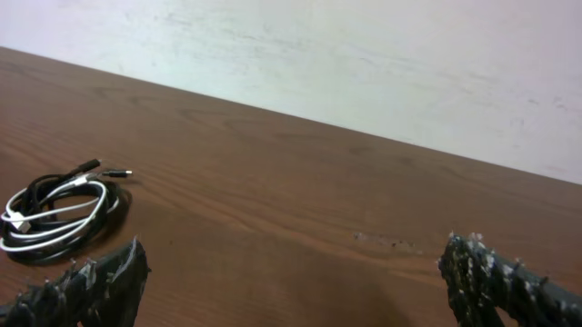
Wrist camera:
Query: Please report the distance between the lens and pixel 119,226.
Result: roughly 310 mm
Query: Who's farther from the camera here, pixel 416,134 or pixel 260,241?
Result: pixel 416,134
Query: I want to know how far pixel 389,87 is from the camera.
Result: roughly 565 mm
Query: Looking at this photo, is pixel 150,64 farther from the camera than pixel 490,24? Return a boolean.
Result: true
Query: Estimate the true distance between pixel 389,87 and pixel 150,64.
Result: roughly 528 mm
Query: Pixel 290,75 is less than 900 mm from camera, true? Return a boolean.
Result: true
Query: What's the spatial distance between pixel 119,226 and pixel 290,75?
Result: roughly 423 mm
